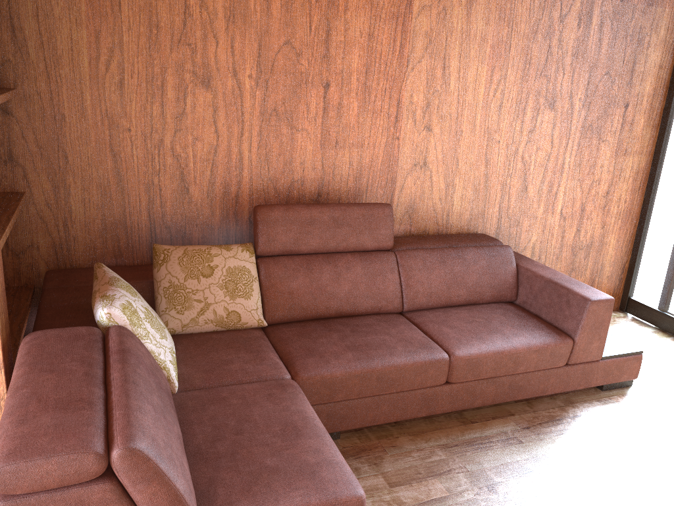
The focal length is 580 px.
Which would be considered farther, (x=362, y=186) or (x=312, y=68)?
(x=362, y=186)

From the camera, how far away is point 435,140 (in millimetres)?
2831

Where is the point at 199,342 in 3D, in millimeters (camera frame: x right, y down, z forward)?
(-542, 315, 2144)

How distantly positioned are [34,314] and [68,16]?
1164 mm

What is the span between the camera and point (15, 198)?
2.11 meters

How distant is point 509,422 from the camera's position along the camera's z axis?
7.76 feet

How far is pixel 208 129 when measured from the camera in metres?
2.41

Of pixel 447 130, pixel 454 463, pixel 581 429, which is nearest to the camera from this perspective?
pixel 454 463

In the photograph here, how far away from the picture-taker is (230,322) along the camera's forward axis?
7.37ft

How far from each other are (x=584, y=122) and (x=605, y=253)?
0.83 meters

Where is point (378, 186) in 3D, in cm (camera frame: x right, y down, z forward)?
(15, -33, 279)

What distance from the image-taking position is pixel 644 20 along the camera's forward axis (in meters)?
3.09

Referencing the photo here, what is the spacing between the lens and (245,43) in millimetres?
2366

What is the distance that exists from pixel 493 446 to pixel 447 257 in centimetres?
87

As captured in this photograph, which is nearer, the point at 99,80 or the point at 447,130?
the point at 99,80

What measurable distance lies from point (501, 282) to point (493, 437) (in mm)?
798

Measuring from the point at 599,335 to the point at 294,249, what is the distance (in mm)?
1364

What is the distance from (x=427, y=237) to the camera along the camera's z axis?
9.43 feet

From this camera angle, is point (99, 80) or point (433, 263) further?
point (433, 263)

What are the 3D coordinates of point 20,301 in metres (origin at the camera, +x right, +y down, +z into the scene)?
(-1.22, 0.17, 2.17)

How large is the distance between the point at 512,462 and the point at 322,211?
1225mm

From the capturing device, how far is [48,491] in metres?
1.15

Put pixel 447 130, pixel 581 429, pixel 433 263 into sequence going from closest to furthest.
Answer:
1. pixel 581 429
2. pixel 433 263
3. pixel 447 130
